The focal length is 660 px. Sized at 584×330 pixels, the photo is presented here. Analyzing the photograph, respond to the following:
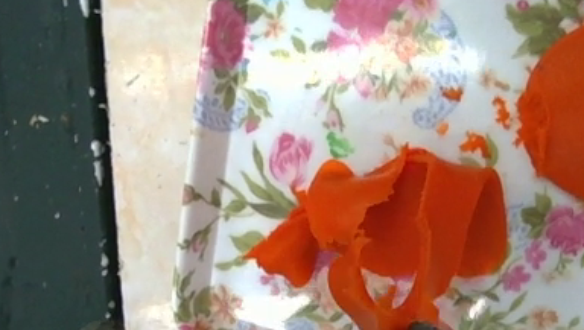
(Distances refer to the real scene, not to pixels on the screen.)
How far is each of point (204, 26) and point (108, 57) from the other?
0.164ft

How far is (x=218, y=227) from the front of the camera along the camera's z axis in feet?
0.84

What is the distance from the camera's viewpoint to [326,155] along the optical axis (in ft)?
0.81

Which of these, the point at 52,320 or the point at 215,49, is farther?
the point at 52,320

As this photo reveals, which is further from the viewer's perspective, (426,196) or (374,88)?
(374,88)

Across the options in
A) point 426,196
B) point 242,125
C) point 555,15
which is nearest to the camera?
point 426,196

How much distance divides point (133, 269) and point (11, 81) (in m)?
0.09

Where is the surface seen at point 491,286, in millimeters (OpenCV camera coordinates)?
(73, 44, 237)

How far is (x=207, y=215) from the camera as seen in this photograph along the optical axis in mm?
252

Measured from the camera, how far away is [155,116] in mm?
263

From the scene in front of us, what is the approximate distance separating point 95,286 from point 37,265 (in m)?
0.03

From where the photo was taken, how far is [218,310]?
259 mm

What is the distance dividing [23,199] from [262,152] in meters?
0.10

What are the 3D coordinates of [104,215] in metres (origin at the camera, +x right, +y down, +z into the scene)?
(-0.077, 0.021, 0.268)

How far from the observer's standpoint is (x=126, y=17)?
26.3cm

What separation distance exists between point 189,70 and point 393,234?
0.11m

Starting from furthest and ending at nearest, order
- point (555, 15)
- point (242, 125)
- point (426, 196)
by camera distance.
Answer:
point (242, 125), point (555, 15), point (426, 196)

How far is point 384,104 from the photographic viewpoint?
0.793ft

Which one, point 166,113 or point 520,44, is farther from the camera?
point 166,113

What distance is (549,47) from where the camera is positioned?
0.23m

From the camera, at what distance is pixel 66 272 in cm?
27.1

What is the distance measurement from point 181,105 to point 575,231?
15.2 cm

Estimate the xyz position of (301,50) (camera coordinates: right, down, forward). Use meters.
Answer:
(0.003, -0.041, 0.247)
